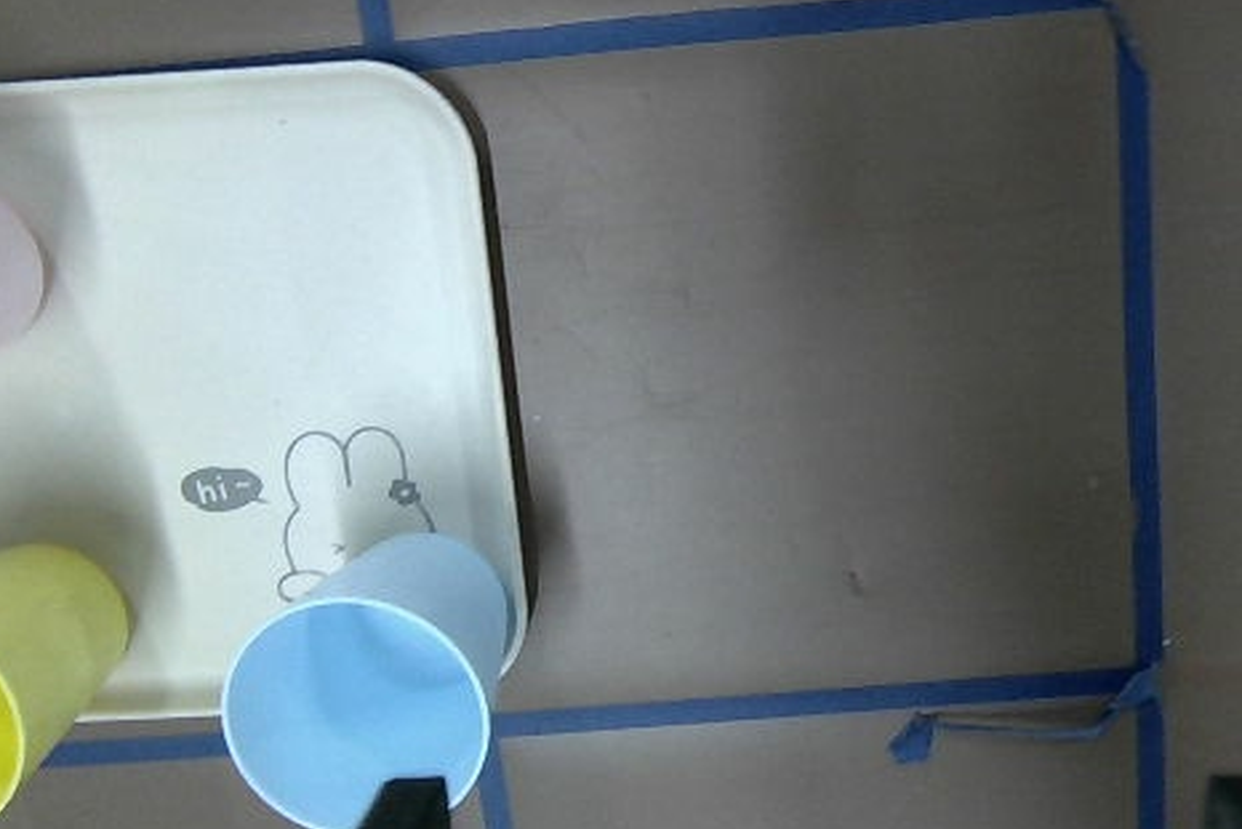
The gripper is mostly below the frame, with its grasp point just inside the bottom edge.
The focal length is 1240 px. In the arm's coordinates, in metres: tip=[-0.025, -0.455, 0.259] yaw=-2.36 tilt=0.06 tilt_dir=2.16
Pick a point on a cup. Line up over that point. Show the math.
Cup: pixel (3, 643)
Going straight down, the gripper lands at: (792, 394)
Offset right in the image ≈ -0.235 m
Offset up in the image ≈ -0.056 m
Image right, in the arm's axes = (cos(yaw), sin(yaw)) = (cos(-2.36), sin(-2.36)) = (-0.710, -0.704)
Image up, in the arm's axes = (-sin(yaw), cos(yaw)) = (0.704, -0.710)
Move = offset right · image right + offset up · image up = -0.235 · (-0.710, -0.704) + (-0.056) · (0.704, -0.710) = (0.127, 0.205) m
New position = tip + move = (-0.025, -0.455) + (0.127, 0.205) = (0.102, -0.250) m
Length of the move = √(0.127² + 0.205²) = 0.241 m
Lined up to begin with (within 0.02 m)? 0.241 ≥ 0.02, so no
